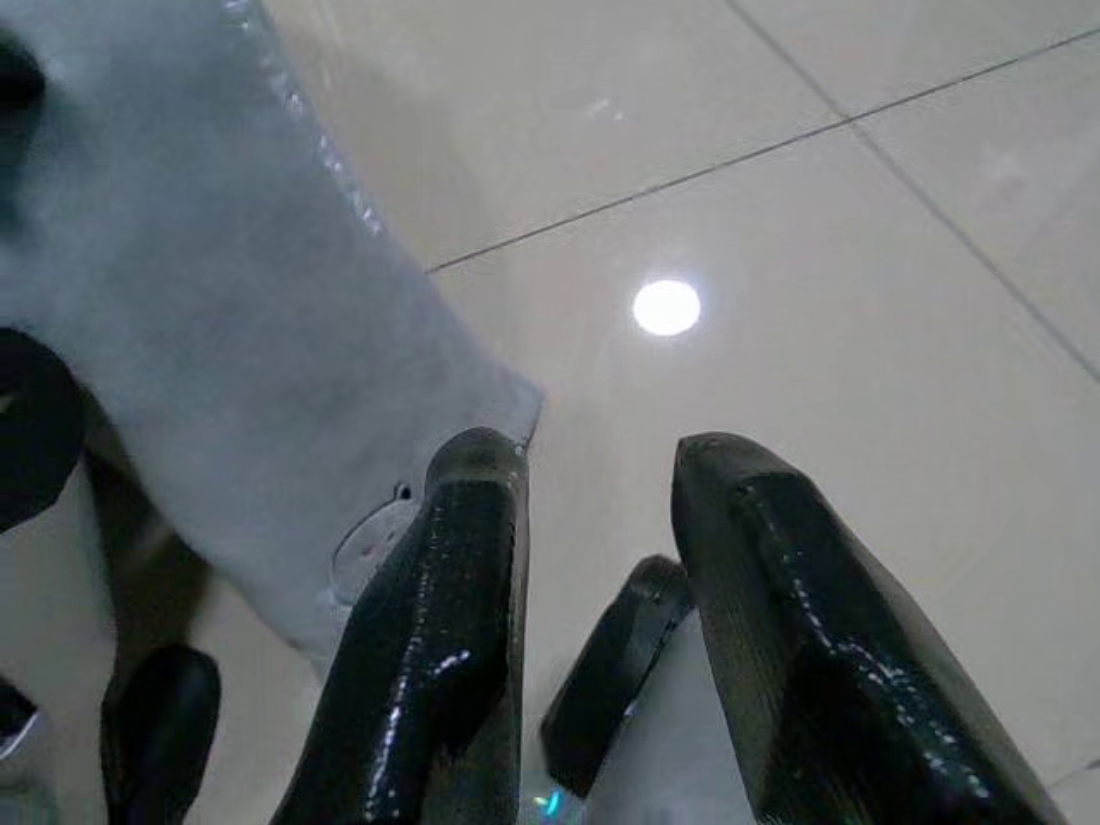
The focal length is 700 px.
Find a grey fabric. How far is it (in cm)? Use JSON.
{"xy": [281, 373], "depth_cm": 34.0}
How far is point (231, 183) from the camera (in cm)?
31.4
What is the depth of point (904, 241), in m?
0.70
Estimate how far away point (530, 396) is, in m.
0.57
